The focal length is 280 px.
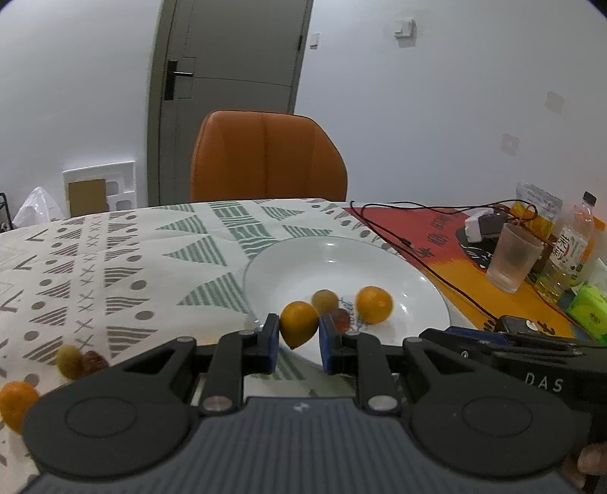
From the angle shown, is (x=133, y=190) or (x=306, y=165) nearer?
(x=306, y=165)

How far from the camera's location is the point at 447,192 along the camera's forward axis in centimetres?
83.9

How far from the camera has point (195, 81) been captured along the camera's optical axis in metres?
1.268

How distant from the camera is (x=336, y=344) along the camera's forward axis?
0.106 metres

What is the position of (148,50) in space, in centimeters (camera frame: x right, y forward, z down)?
(-80.7, 104.1, -107.6)

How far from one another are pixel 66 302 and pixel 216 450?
0.282 m

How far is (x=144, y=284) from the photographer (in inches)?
10.41

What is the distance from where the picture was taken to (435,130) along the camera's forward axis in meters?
0.824

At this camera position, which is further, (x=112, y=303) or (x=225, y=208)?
(x=225, y=208)

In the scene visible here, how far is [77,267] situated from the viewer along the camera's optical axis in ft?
0.861

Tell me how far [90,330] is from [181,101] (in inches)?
58.95

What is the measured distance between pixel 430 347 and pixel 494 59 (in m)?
0.938

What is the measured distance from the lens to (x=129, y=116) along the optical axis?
1190 mm

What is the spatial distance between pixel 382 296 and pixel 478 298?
21.3 centimetres

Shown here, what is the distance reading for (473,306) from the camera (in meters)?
0.341

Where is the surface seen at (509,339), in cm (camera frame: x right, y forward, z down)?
(15.5, 16.0, 6.4)

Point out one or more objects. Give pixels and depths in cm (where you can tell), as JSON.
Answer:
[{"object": "black cable", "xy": [405, 242]}, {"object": "frosted glass", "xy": [513, 258]}, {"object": "bottle", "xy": [574, 239]}, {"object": "orange chair", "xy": [267, 155], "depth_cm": 76.7}, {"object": "patterned tablecloth", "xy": [113, 258], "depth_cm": 28.4}, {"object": "small orange fruit", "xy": [299, 323], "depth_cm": 13.3}]

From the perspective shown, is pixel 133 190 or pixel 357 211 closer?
pixel 357 211
